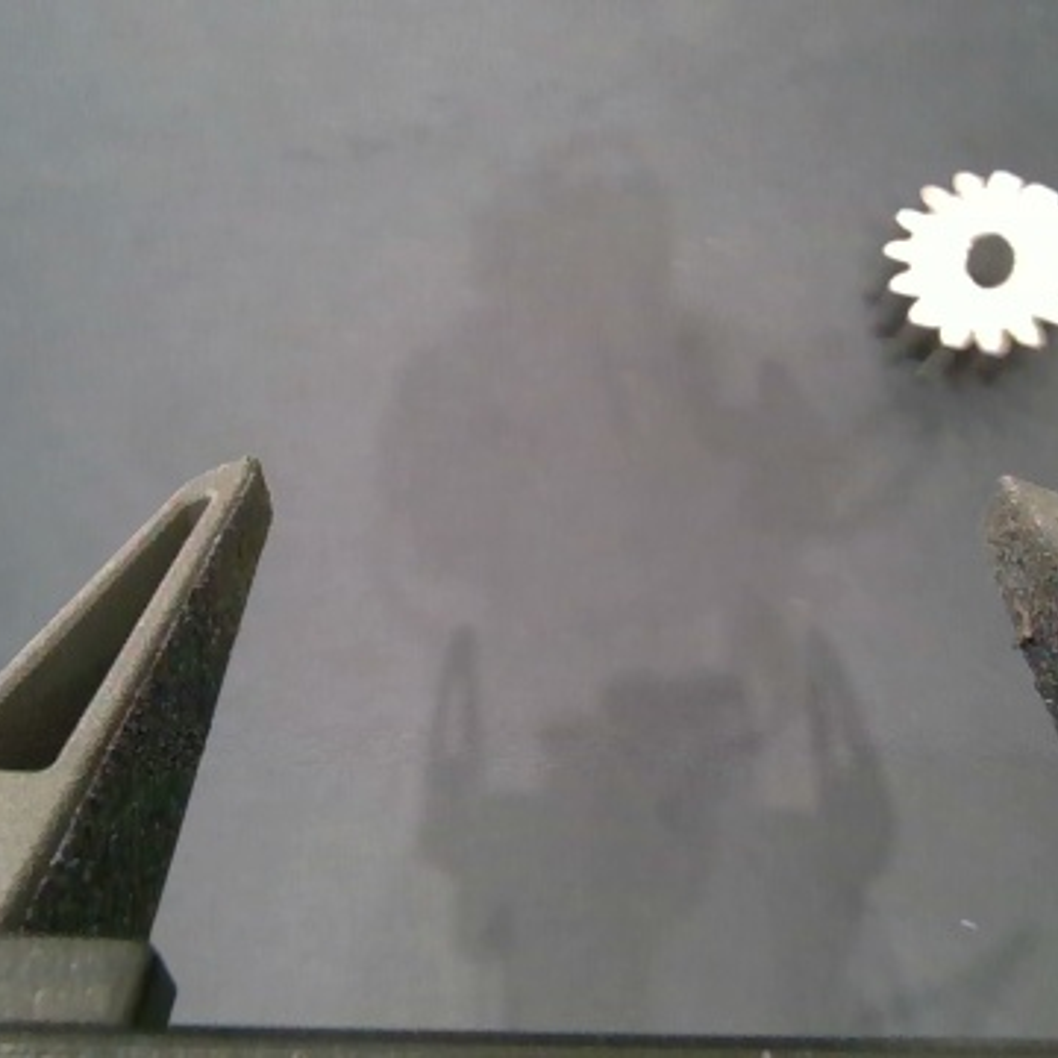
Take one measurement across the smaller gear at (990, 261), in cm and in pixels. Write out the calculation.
Actual size ≈ 4.8 cm
Endpoints: (985, 181), (997, 354)
Apparent size = √((997 − 985)² + (354 − 181)²) = 173 px
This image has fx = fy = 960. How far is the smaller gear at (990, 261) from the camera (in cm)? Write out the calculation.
Distance = focal length × actual size / apparent size = 960 × 4.8 / 173 = 26.6 cm
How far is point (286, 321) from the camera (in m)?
0.301
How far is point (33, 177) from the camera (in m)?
0.316
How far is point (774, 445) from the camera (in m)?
0.280
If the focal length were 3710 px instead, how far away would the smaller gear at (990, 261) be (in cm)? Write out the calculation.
Distance = focal length × actual size / apparent size = 3710 × 4.8 / 173 = 102.9 cm
